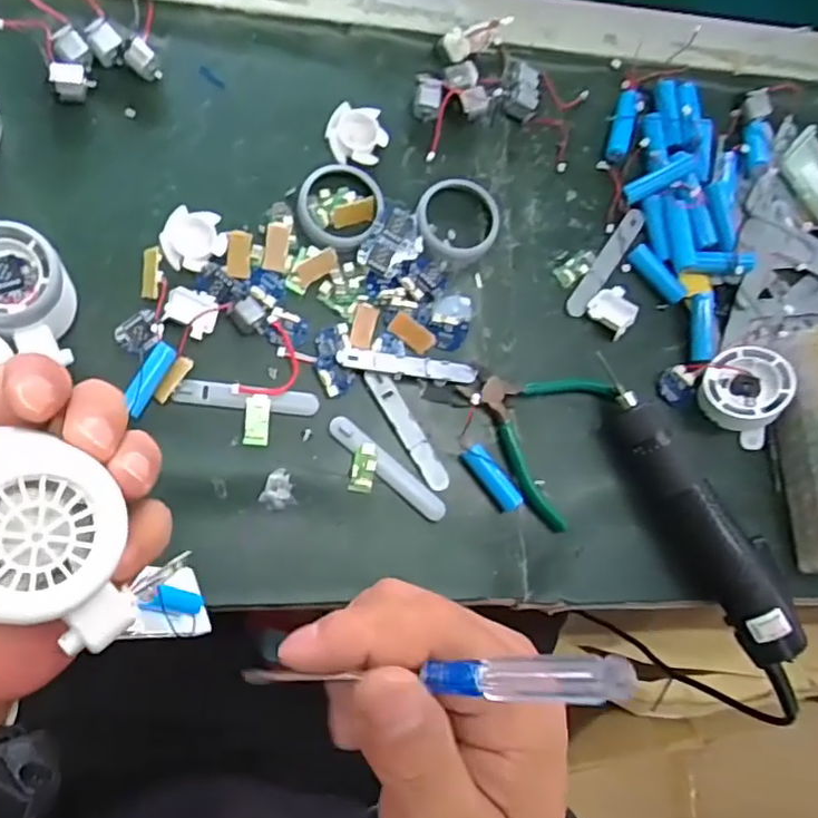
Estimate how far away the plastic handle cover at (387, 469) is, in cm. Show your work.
Endpoints: (330, 420), (442, 517)
Real size ~ 9.8 cm
Size in pixels = sqrt((442 - 330)**2 + (517 - 420)**2) = 148 px
Focal length ~ 650 px
Depth = focal length * real size / size in pixels = 650 * 9.8 / 148 = 43.0 cm
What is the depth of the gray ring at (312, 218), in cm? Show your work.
Endpoints: (294, 207), (384, 207)
Real size ~ 6.1 cm
Size in pixels = 384 - 294 = 90 px
Depth = focal length * real size / size in pixels = 650 * 6.1 / 90 = 44.1 cm
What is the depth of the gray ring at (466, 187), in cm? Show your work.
Endpoints: (457, 178), (457, 264)
Real size ~ 6.0 cm
Size in pixels = 264 - 178 = 86 px
Depth = focal length * real size / size in pixels = 650 * 6.0 / 86 = 45.3 cm
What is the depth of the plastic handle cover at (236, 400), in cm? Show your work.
Endpoints: (175, 390), (319, 406)
Real size ~ 9.4 cm
Size in pixels = sqrt((319 - 175)**2 + (406 - 390)**2) = 145 px
Depth = focal length * real size / size in pixels = 650 * 9.4 / 145 = 42.1 cm
